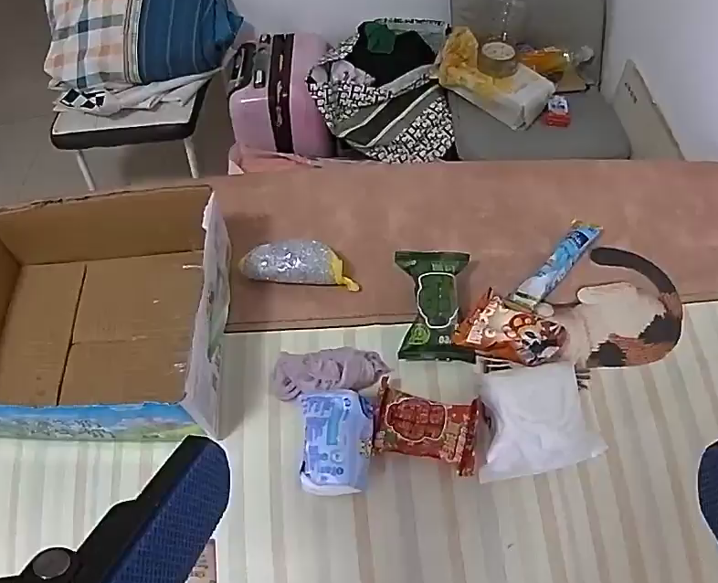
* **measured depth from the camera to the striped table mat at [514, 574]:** 49.4 cm
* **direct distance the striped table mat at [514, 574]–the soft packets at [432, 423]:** 17.9 cm
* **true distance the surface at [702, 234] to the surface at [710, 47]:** 43.6 cm
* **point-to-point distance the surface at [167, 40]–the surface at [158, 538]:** 139.9 cm
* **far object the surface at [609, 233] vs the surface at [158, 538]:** The surface at [609, 233]
